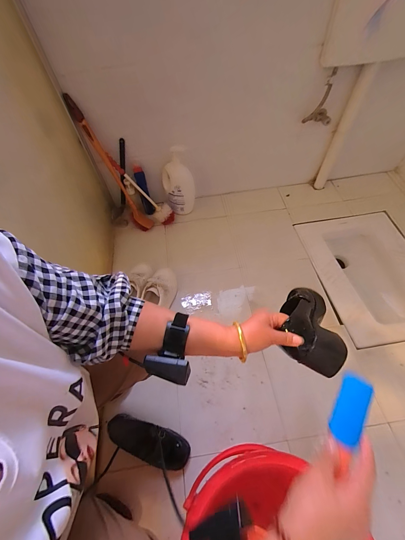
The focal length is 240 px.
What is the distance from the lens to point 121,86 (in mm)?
762

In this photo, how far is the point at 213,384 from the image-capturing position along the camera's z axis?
0.782 meters

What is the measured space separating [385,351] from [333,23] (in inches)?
41.62

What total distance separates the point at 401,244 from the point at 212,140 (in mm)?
941

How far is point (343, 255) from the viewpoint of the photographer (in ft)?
3.932

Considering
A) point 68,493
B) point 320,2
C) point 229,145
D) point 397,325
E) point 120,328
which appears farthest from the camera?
point 229,145

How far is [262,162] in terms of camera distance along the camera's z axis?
1170 mm

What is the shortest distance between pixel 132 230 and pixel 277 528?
1110 millimetres

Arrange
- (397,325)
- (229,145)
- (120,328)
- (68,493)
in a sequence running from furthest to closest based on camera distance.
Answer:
(229,145), (397,325), (120,328), (68,493)

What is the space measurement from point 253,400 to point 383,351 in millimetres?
480

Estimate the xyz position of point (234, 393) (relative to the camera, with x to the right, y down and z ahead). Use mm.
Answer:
(101, 393, 767)

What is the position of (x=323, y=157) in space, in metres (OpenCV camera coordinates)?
(0.579, -0.538, 1.151)

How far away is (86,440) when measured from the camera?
1.040 feet

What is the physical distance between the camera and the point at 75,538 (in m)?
0.358

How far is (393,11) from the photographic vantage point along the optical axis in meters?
0.687

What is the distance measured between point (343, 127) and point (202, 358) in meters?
1.116

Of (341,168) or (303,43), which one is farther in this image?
(341,168)

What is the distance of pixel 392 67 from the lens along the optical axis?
0.833 meters

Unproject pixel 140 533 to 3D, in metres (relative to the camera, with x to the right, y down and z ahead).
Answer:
(-0.098, 0.417, 0.379)

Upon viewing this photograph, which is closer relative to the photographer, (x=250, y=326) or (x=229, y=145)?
(x=250, y=326)

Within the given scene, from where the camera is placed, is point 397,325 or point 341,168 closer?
point 397,325

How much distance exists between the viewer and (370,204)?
45.99 inches

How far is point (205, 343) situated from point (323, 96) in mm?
1016
